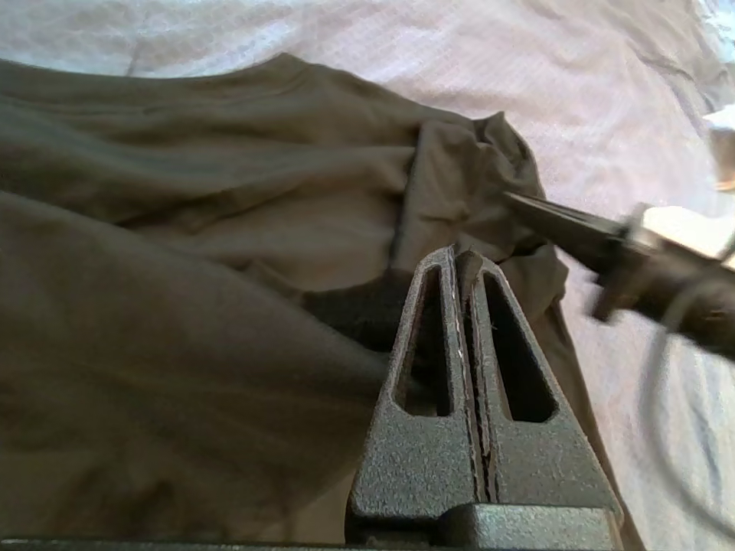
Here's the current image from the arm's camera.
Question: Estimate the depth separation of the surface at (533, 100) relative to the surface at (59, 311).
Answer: 228 millimeters

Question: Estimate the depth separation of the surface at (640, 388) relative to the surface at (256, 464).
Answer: 181 millimeters

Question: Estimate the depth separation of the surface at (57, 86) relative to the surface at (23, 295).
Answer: 37 millimeters

